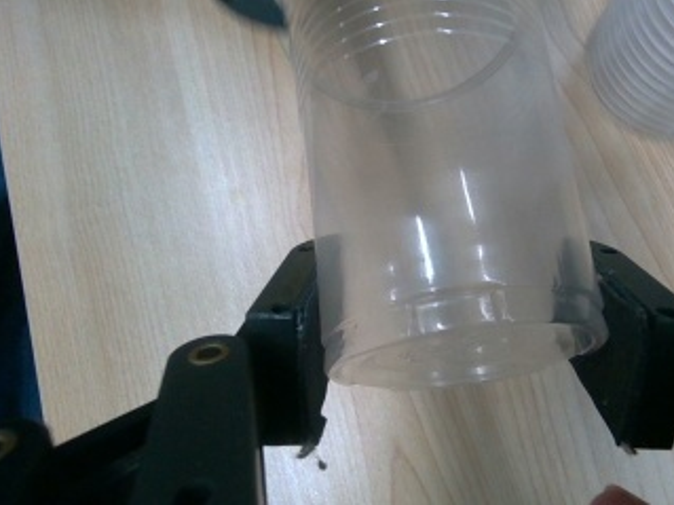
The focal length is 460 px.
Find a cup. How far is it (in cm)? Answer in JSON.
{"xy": [459, 298], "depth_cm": 6.9}
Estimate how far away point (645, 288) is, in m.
0.079
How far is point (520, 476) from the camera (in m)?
0.172
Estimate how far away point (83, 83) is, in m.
0.198
